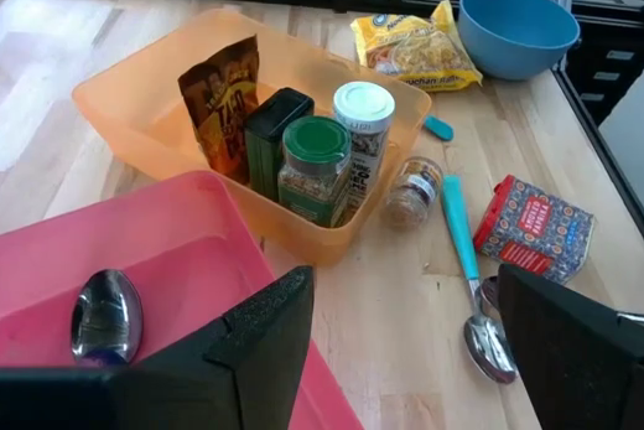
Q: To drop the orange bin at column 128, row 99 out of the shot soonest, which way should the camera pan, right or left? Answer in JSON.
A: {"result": "right"}
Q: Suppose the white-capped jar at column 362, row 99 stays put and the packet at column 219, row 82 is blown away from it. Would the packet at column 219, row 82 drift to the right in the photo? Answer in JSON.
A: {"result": "no"}
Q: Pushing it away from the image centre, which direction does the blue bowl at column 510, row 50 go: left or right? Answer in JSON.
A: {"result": "right"}
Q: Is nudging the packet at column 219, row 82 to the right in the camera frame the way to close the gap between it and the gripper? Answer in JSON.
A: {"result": "yes"}
